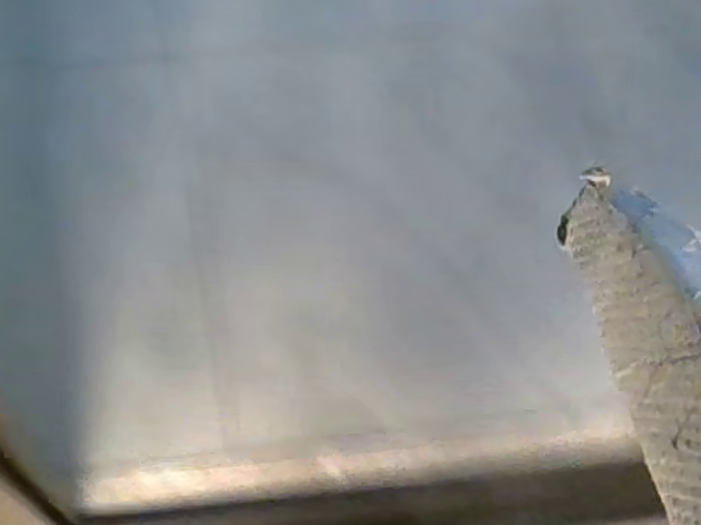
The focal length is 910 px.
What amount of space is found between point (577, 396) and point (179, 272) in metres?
0.547

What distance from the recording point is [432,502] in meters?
1.158

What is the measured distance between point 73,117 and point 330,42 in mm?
402

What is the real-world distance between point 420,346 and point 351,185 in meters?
0.242

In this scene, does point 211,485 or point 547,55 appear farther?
point 547,55

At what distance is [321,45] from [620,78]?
1.467 ft

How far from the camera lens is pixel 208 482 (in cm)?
112.3

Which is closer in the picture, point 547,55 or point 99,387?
point 99,387

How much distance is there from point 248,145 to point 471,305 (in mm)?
377

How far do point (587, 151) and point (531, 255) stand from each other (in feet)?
0.614

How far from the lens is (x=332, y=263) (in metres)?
1.257

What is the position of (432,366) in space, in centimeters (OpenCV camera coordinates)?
(9.9, 13.6, 124.1)

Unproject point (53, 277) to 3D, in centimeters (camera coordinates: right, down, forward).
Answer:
(-39.7, 1.9, 115.7)

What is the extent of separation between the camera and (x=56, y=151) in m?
1.212

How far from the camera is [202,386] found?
3.813ft

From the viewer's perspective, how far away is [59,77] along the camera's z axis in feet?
4.093

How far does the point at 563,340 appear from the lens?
129.6 centimetres

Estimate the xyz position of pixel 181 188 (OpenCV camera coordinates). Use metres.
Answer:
(-0.237, -0.105, 1.241)

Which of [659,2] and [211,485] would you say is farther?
[659,2]

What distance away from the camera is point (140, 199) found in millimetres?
1220

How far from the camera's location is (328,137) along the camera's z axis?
1.317m
